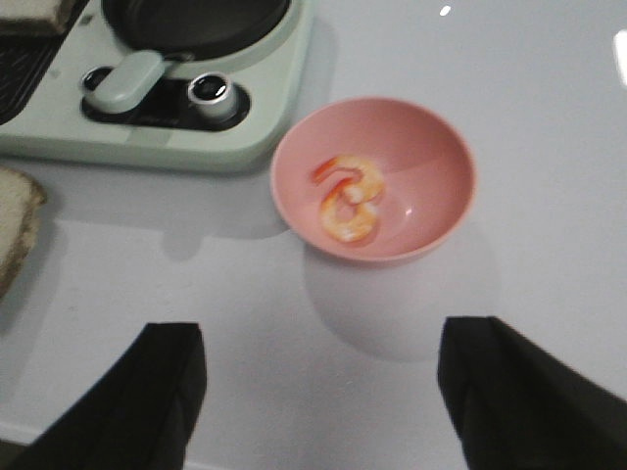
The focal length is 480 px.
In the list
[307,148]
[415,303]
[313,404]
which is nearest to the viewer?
[313,404]

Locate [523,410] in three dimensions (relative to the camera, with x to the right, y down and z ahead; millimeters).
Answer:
(35, 31, 81)

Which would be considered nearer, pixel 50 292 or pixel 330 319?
pixel 330 319

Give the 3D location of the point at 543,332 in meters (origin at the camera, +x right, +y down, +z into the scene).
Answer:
(0.148, 0.069, 0.310)

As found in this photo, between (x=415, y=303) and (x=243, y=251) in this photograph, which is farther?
(x=243, y=251)

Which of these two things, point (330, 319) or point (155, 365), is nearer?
point (155, 365)

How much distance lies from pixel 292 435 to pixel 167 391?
0.776 ft

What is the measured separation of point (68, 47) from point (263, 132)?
20.2 centimetres

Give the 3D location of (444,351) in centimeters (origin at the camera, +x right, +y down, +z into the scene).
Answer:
(3.0, 2.8, 10.8)

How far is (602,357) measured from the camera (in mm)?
298

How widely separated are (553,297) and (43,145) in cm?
38.3

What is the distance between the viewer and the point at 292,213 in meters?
0.321

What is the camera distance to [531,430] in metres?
0.077

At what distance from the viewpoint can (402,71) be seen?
43.5cm

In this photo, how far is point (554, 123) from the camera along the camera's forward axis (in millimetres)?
388

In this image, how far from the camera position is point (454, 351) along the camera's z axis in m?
0.100

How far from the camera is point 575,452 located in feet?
0.231

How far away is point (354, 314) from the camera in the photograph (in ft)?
1.080

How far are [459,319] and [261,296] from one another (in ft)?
0.816

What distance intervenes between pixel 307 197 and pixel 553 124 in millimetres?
207

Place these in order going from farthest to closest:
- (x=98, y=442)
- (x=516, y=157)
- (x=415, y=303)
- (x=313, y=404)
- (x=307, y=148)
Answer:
(x=516, y=157) > (x=307, y=148) > (x=415, y=303) > (x=313, y=404) > (x=98, y=442)

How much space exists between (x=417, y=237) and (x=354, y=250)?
4.5 cm

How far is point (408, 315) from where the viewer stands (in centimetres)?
32.4
